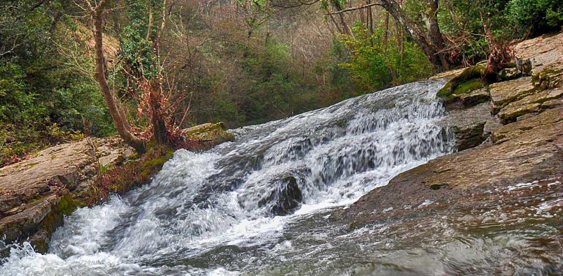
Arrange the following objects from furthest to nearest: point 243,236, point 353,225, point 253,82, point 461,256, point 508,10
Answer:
point 253,82 → point 508,10 → point 243,236 → point 353,225 → point 461,256

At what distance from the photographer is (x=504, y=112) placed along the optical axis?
6.46 metres

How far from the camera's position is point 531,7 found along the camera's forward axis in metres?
11.5

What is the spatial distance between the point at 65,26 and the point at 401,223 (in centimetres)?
1587

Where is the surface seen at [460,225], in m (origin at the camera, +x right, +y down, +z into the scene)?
(1.44, 0.70, 3.46)

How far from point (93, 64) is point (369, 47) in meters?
10.4

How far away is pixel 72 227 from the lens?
23.3 ft

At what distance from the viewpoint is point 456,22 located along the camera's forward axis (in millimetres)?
13891

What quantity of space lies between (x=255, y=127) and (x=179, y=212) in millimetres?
7836

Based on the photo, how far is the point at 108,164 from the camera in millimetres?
9539

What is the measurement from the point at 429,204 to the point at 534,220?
4.62ft

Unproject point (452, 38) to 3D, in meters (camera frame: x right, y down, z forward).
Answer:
(5.44, -3.18, 13.76)

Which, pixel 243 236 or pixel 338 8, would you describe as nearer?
pixel 243 236

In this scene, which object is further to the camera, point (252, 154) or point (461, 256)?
point (252, 154)

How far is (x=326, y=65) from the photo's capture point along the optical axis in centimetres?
2358

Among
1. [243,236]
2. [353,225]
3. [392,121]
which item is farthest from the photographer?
[392,121]

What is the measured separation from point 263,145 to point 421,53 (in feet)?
28.4

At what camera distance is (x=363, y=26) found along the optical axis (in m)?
18.4

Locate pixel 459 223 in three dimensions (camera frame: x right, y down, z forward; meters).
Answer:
(1.45, 0.70, 3.52)

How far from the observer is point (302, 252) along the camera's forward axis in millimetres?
4145

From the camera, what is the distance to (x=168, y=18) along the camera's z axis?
19.6 meters

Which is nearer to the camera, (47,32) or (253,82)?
(47,32)

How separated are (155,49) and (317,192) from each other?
10.8m
